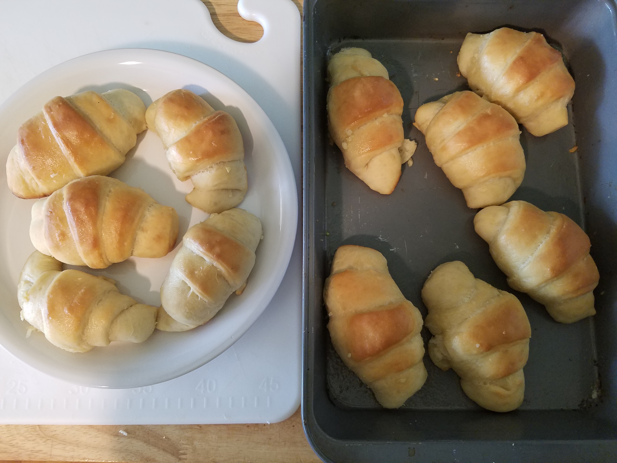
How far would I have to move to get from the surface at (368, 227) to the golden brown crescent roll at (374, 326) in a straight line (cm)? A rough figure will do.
9
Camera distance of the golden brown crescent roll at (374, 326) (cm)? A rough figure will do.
33
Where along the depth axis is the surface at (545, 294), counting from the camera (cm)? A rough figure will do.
36
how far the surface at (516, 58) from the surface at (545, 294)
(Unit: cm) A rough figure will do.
20
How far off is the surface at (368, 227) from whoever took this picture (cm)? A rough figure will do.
39
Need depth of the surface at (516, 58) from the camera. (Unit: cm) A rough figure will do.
38
